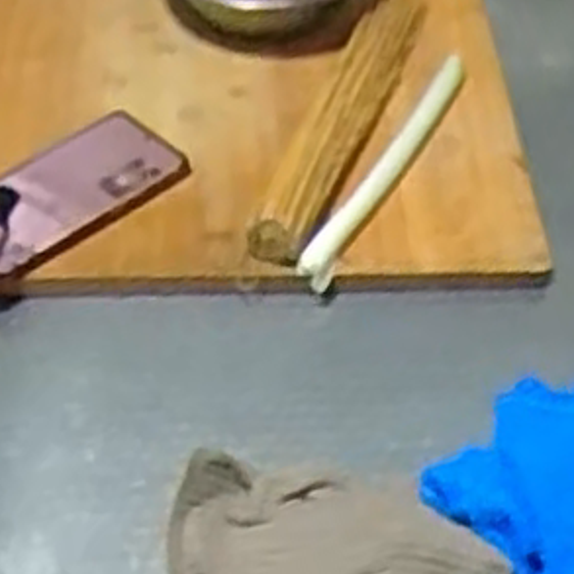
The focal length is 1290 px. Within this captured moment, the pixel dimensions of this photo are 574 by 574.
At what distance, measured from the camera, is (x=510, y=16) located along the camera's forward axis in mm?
1186

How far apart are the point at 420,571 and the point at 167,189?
0.324 m

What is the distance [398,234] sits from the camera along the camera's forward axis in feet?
2.742

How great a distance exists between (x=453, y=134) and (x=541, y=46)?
0.311 meters

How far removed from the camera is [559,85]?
1.124m

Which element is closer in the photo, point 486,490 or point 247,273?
point 486,490

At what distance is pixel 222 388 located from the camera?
0.763 m

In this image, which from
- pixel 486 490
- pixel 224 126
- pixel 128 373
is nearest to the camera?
pixel 486 490

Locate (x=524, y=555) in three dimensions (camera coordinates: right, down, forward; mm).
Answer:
(120, 135, 660)

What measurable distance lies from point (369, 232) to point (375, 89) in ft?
0.425

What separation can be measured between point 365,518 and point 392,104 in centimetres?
35.2

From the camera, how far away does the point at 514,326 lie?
79.0 cm

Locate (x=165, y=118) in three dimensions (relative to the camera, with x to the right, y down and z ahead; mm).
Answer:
(-85, -118, 905)

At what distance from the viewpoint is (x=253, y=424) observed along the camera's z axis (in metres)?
0.745

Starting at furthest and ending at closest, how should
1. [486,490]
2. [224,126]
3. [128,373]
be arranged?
[224,126], [128,373], [486,490]

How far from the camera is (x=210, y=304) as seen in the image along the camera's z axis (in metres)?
0.809

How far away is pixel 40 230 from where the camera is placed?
0.811m

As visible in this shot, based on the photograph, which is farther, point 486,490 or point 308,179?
point 308,179

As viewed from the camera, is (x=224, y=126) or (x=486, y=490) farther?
(x=224, y=126)

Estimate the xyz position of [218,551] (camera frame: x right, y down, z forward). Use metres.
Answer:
(-0.034, 0.134, 0.678)

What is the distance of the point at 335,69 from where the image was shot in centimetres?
91.7

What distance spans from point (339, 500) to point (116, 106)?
1.203 feet

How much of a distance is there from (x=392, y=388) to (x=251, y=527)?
0.406 feet
